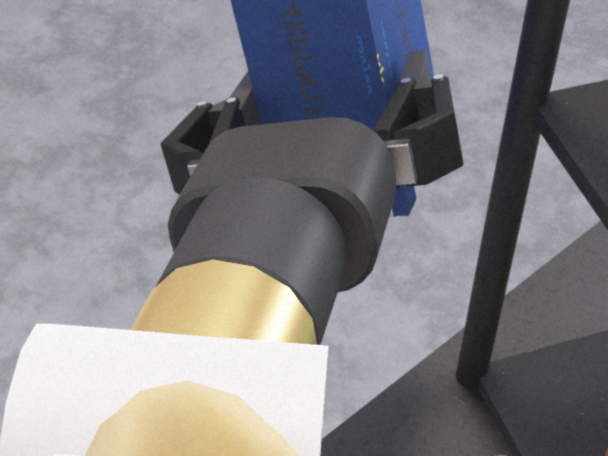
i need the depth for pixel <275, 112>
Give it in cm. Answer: About 63.5 cm
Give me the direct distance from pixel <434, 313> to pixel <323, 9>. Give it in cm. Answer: About 116.7 cm
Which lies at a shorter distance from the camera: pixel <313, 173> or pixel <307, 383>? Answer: Pixel <307, 383>
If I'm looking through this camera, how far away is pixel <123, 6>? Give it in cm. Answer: About 217.4 cm
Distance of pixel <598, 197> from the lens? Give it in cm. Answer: About 60.4 cm
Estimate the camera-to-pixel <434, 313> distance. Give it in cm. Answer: About 173.1 cm
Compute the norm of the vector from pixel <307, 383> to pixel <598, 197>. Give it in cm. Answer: About 27.1 cm
